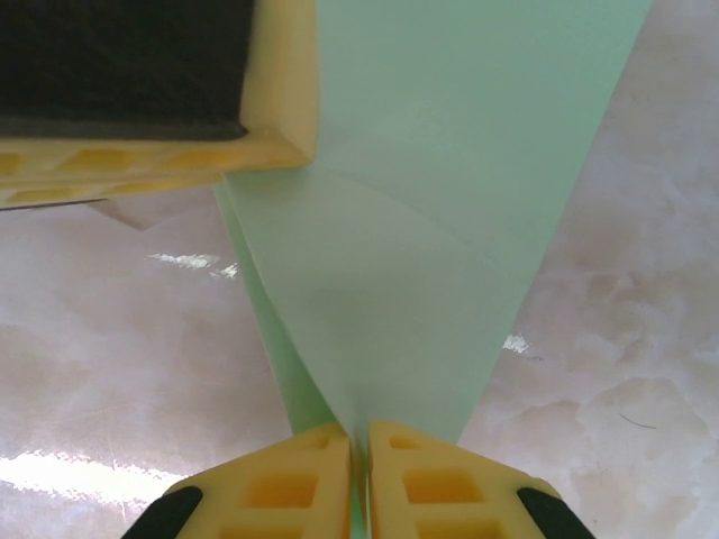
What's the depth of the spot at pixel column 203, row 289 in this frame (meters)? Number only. 0.115
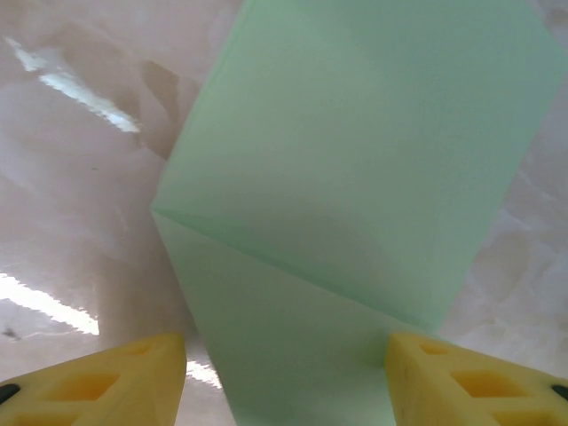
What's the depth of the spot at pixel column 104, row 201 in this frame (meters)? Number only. 0.087
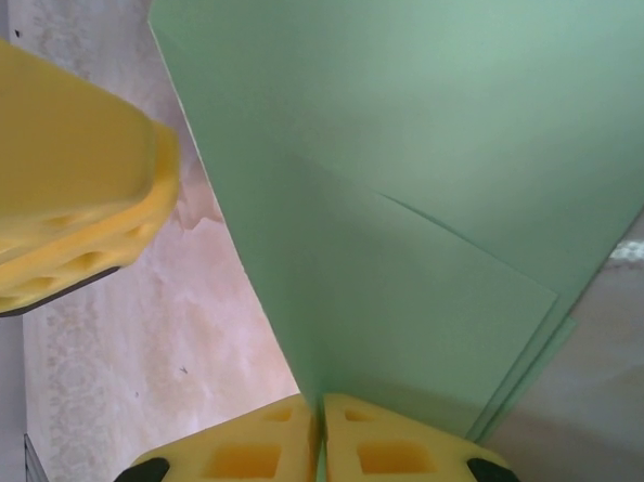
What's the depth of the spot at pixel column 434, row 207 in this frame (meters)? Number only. 0.086
